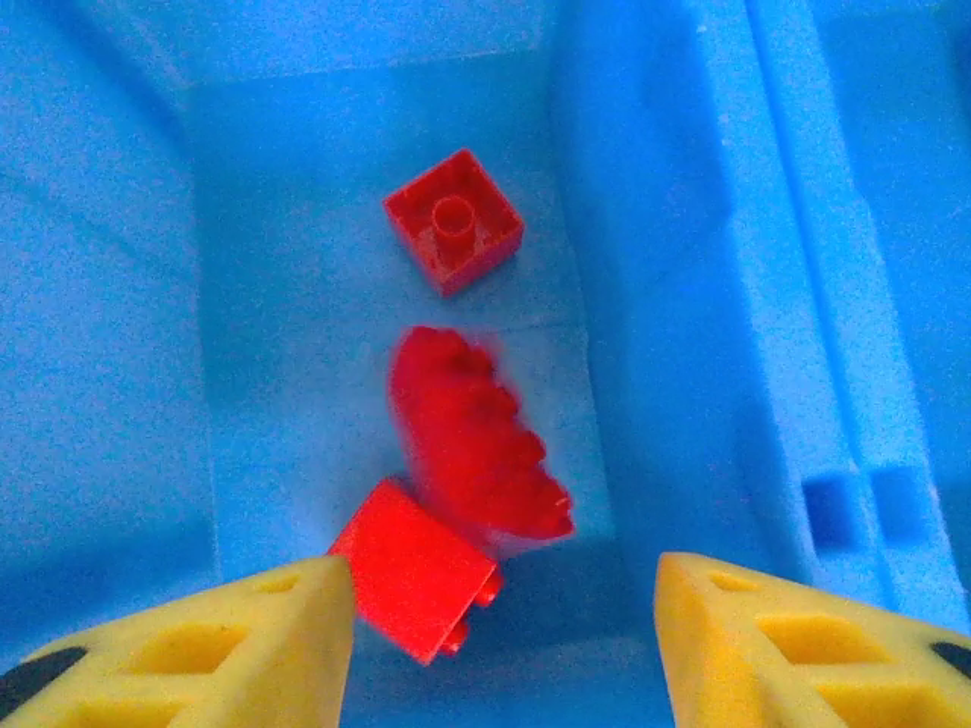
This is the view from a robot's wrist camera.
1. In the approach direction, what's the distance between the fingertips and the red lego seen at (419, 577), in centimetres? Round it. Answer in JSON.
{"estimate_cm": 5}
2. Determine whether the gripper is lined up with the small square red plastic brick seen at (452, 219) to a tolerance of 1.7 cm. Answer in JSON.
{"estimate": false}
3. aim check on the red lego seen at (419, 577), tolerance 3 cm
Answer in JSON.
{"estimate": false}
